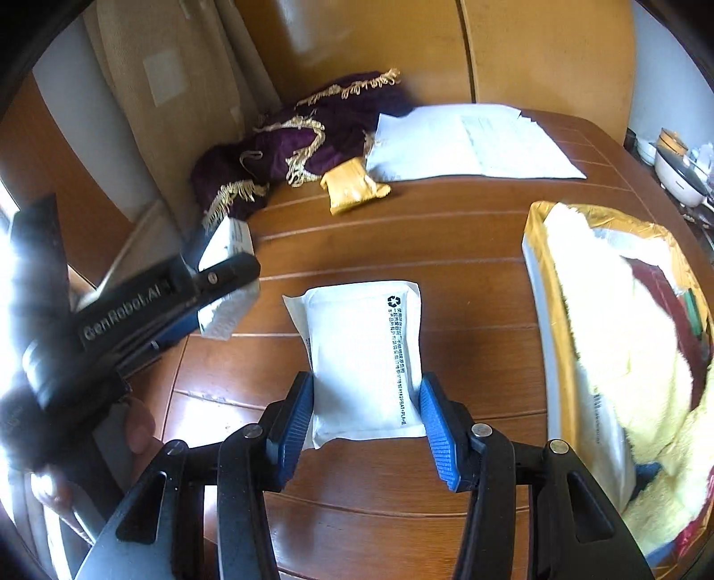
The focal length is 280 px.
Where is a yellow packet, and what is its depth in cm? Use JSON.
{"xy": [348, 184], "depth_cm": 28.0}
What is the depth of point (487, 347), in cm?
17.2
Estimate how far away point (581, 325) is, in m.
0.111
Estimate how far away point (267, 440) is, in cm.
6.8
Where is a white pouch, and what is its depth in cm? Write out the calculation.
Location: (358, 331)
Endpoints: (350, 284), (367, 439)
Span in pixels = √((367 − 350)² + (439 − 284)²) = 156 px
Actual span ≈ 6.8 cm
Distance = focal length × actual span / span in pixels = 280 × 6.8 / 156 = 12.2 cm
